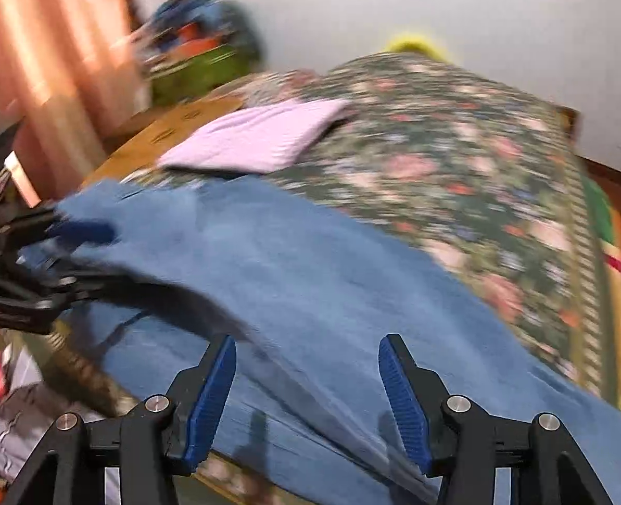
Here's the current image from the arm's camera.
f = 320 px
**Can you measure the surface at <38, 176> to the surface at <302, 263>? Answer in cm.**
They're about 179.2 centimeters apart.

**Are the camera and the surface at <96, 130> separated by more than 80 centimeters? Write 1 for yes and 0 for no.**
1

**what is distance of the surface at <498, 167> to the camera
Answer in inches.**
Around 15.7 inches.

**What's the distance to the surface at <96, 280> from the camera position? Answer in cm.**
I'd estimate 18.3 centimeters.

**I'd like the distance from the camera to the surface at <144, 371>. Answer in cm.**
Its depth is about 17.4 centimeters.

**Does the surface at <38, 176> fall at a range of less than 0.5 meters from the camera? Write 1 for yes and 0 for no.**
0

